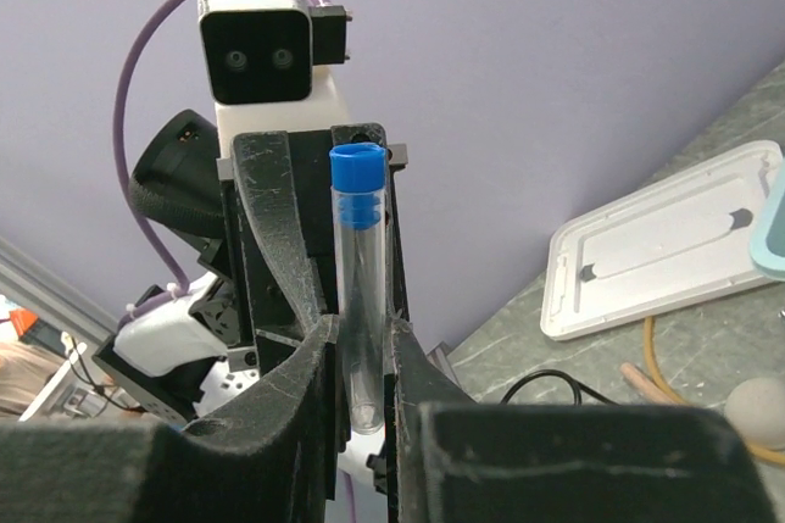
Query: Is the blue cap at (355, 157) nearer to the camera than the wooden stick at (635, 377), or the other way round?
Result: blue cap
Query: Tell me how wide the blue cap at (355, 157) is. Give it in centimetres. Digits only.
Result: 1.3
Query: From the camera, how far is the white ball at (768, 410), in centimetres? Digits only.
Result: 41.3
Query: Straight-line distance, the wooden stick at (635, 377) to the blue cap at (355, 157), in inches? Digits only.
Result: 19.5
